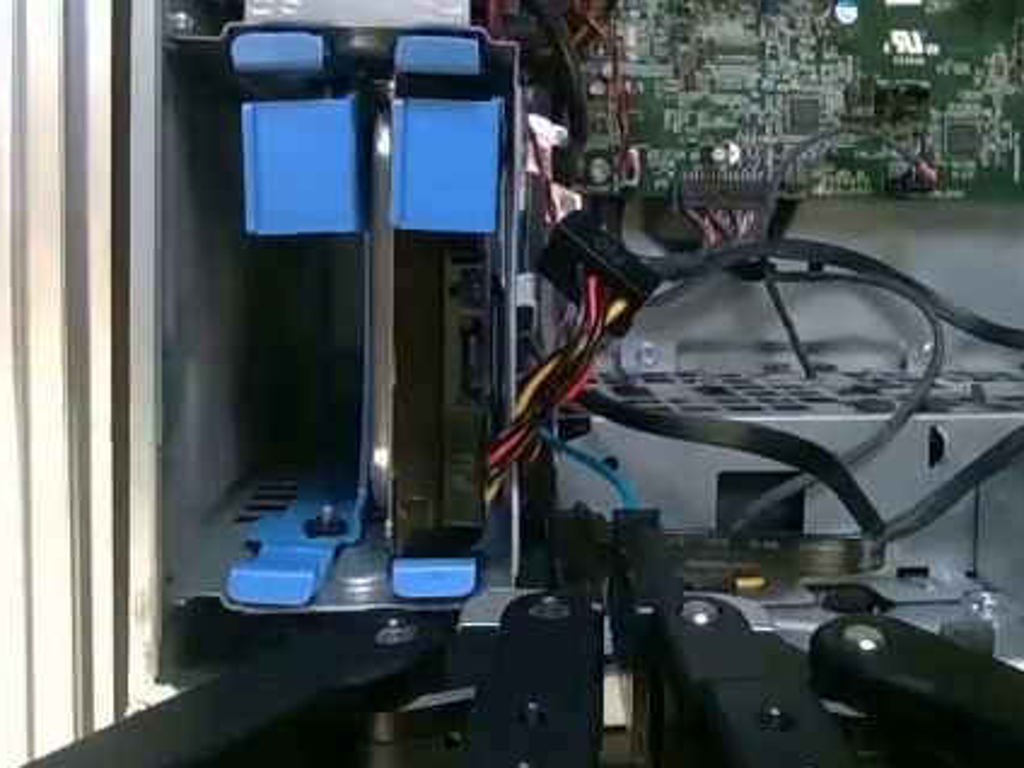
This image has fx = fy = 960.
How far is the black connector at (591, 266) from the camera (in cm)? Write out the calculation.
Physical span: about 2.3 cm
Opposite edges: (551, 236), (642, 304)
Apparent span = sqrt((642 - 551)^2 + (304 - 236)^2) = 114 px
Depth = focal length * physical span / apparent span = 960 * 2.3 / 114 = 19.4 cm
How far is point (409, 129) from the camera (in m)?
0.19
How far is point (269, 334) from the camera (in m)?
0.29
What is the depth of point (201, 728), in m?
0.09
